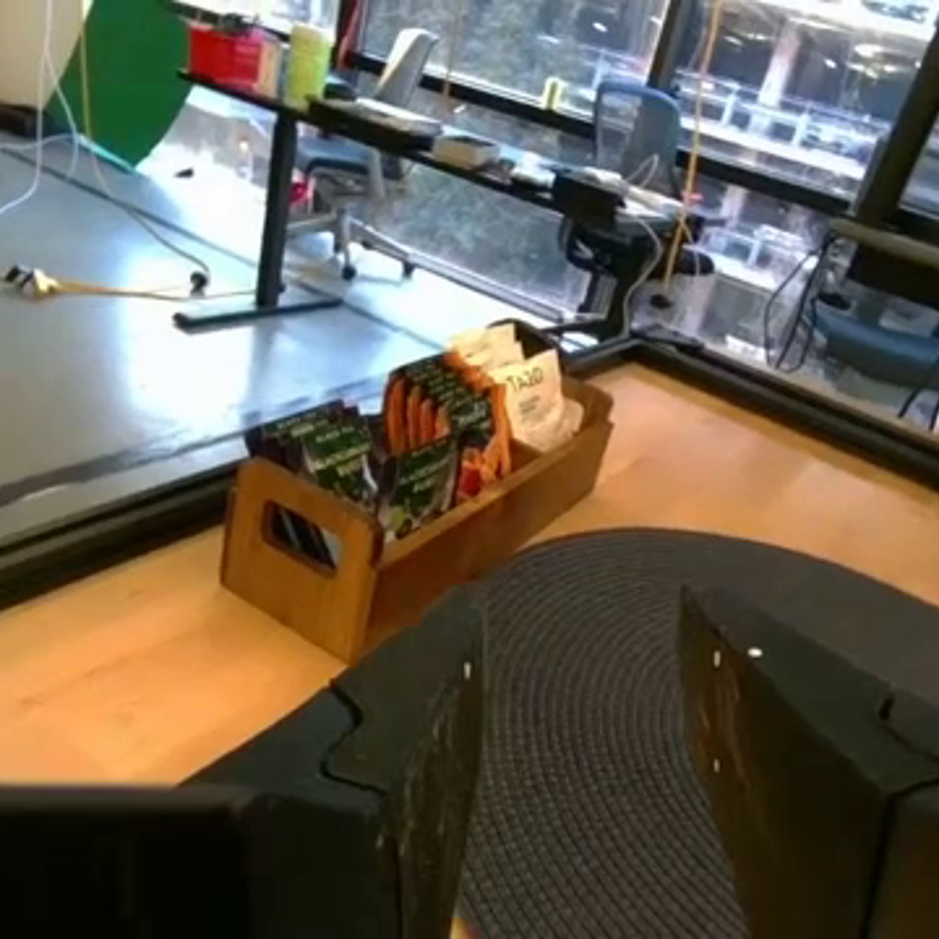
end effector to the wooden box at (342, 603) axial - 20.3 cm
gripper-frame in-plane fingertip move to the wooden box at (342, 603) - 7.8 cm left / 10.7 cm down
